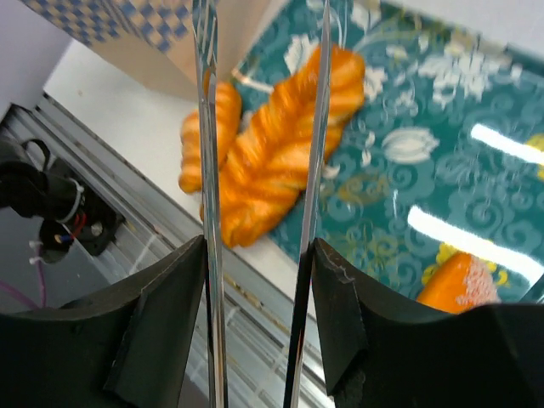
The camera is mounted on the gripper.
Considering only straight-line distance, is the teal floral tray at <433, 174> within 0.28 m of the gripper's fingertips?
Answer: Yes.
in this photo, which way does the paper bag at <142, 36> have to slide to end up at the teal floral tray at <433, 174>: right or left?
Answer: right
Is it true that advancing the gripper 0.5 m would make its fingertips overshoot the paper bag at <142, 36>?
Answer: Yes.
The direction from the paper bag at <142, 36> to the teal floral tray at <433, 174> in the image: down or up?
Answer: down
